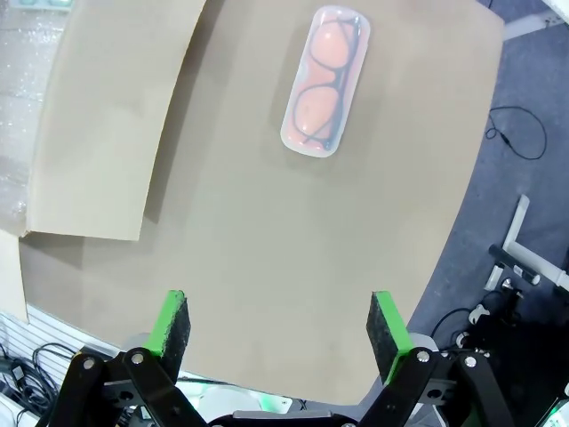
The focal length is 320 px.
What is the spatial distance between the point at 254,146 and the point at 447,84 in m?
0.235

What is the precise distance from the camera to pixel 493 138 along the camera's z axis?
1.124m

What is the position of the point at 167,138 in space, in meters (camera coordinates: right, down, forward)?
(-0.130, -0.090, 0.332)

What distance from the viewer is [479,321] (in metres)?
1.249

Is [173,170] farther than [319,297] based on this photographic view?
No

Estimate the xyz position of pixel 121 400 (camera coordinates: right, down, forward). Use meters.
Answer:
(-0.054, 0.060, 0.085)

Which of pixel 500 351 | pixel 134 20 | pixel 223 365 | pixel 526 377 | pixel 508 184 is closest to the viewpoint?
pixel 134 20

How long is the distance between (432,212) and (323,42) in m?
0.230

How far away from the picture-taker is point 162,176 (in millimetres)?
342

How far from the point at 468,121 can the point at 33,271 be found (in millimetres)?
634

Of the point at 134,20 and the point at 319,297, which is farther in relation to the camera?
the point at 319,297

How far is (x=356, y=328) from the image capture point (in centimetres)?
39.5

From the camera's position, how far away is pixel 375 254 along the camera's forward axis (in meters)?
0.367

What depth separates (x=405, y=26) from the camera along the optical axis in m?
0.300

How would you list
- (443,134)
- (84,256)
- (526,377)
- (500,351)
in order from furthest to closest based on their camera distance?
(500,351)
(526,377)
(84,256)
(443,134)

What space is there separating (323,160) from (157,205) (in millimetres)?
194

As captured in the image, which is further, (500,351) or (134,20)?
(500,351)

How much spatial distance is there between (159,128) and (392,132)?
0.807ft

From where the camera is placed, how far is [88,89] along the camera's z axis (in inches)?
9.54

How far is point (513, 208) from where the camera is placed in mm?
1200

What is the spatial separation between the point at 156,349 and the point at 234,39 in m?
0.316

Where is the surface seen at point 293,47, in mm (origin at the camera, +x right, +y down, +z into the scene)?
(9, -183, 308)

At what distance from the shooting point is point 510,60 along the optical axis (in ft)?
3.388
